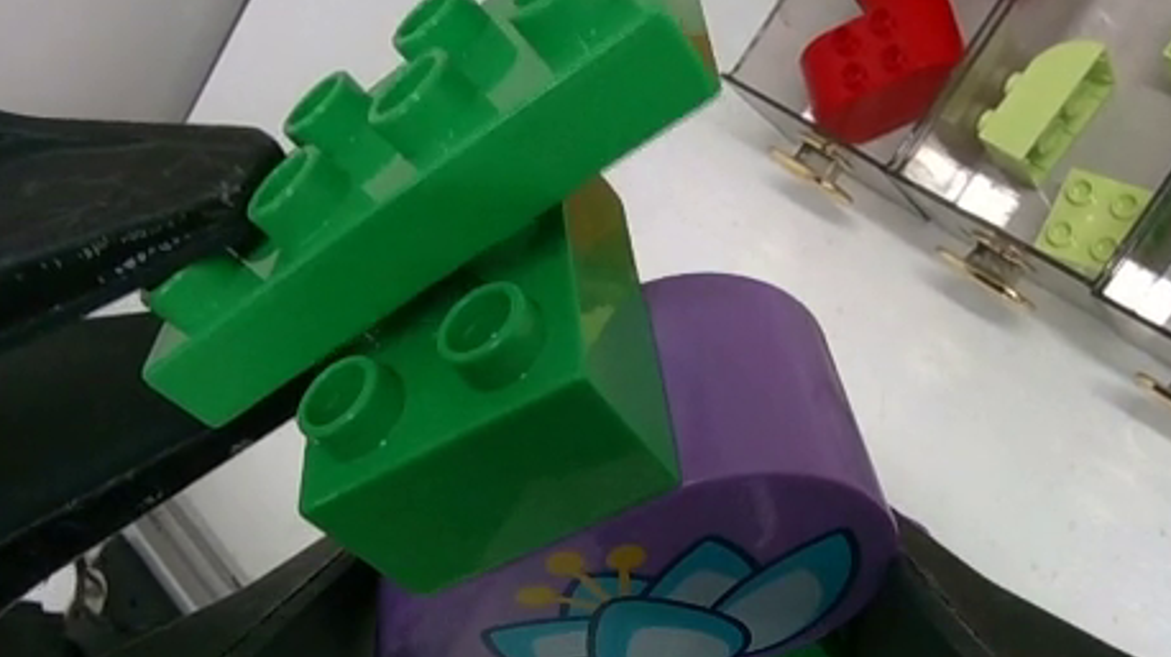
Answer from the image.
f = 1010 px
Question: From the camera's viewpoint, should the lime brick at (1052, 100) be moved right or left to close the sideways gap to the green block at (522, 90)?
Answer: left

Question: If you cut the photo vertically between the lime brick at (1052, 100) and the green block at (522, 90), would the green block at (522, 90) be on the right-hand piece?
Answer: no

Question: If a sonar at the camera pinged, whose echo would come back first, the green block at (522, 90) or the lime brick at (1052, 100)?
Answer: the green block

